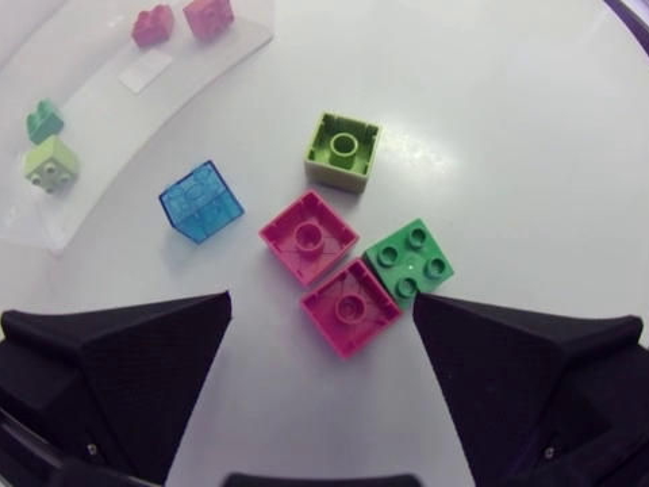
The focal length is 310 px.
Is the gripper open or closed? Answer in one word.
Open
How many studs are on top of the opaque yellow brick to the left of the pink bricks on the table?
That brick is translucent blue, not opaque yellow.
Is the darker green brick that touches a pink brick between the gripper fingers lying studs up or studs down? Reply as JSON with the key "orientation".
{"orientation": "studs up"}
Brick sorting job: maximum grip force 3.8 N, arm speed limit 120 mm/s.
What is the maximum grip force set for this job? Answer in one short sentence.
The maximum grip force is 3.8 N.
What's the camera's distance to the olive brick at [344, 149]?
around 15.1 cm
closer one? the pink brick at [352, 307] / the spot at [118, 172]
the pink brick at [352, 307]
